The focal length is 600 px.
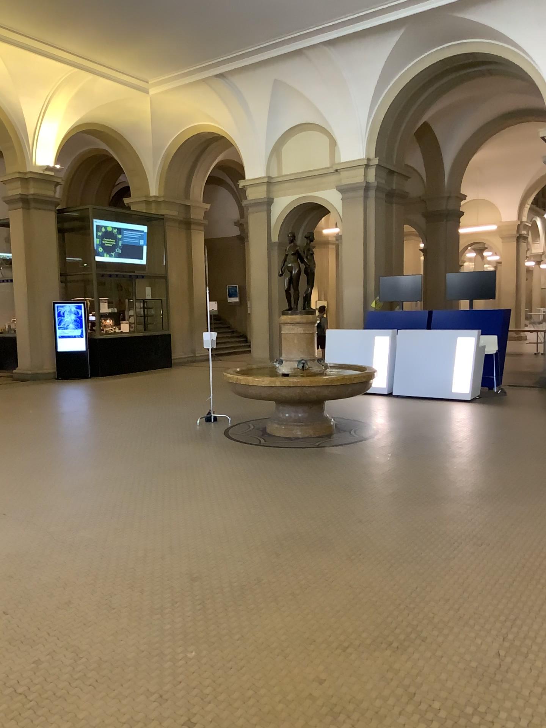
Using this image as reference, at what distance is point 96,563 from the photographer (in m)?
3.79

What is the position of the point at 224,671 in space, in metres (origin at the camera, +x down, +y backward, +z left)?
(1.38, -2.65, 0.21)

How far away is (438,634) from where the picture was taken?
115 inches

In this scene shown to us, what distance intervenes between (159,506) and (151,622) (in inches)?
70.2

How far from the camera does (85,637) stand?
116 inches

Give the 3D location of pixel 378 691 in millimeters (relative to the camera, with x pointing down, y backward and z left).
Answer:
(1387, -2502, -440)

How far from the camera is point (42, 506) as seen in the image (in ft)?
15.7

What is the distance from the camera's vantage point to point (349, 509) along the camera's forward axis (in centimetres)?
469

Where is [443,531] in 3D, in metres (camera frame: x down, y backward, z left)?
(1.22, -4.19, -1.19)

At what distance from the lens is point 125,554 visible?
3912 millimetres

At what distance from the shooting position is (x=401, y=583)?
3447 mm

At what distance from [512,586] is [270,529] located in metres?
1.65

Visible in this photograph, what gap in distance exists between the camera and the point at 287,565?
3.71 m

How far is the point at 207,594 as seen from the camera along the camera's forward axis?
3355 mm
